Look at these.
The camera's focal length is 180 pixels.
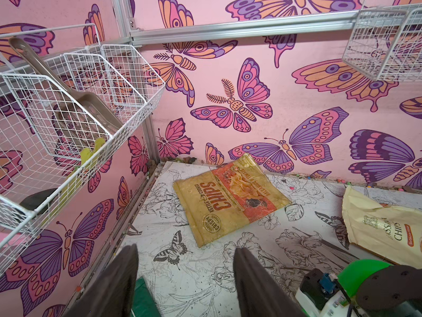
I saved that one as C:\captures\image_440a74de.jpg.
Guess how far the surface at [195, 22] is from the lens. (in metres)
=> 0.431 m
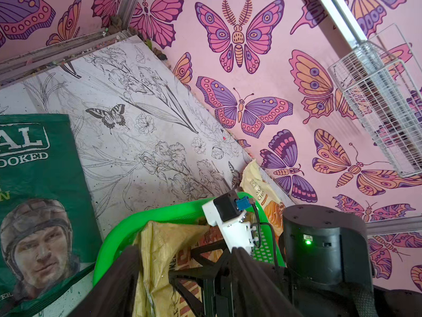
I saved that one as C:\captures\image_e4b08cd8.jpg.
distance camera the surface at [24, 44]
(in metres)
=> 0.308 m
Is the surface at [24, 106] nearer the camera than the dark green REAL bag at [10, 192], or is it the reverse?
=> the dark green REAL bag at [10, 192]
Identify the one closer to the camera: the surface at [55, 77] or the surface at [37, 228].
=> the surface at [37, 228]
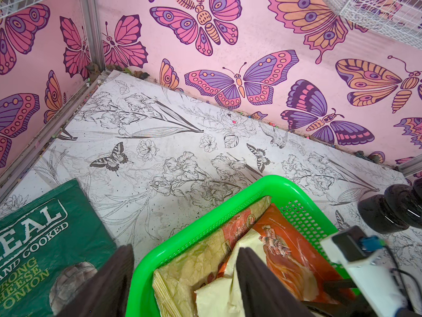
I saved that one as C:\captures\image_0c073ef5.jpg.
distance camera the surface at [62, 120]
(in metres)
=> 0.404 m
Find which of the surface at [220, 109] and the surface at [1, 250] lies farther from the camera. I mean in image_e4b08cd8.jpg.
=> the surface at [220, 109]
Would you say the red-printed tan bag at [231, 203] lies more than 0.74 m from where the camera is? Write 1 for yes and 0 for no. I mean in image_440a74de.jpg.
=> 0
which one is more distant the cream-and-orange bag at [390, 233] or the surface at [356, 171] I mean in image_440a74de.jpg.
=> the surface at [356, 171]
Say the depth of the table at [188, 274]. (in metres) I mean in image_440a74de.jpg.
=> 0.392 m
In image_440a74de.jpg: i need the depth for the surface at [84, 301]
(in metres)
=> 0.057 m
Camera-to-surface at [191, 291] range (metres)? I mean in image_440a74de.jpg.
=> 0.370 m
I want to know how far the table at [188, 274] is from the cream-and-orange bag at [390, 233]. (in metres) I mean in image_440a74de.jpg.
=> 0.460 m
